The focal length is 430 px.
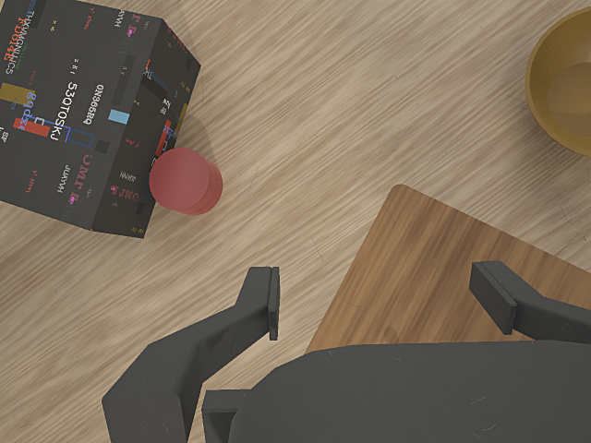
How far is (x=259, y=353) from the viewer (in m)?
0.34

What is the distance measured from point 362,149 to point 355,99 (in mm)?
43

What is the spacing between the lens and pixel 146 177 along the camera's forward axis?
348 millimetres

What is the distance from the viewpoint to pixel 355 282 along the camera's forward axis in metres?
0.34

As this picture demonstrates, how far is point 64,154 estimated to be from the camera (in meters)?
0.31

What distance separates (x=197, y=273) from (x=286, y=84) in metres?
0.18

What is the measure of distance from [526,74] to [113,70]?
0.957 feet

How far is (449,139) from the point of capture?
337mm

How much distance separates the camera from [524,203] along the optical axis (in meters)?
0.32

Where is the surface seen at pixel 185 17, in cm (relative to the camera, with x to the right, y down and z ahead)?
(-10.0, -18.4, 39.0)

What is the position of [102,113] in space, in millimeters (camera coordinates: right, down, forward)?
(-139, -78, 308)

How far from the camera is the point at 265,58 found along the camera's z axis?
37.2cm

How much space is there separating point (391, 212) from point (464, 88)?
114mm

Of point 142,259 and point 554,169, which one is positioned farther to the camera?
point 142,259

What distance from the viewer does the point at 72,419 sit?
0.36 meters

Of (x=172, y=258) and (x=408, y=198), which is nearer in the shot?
(x=408, y=198)
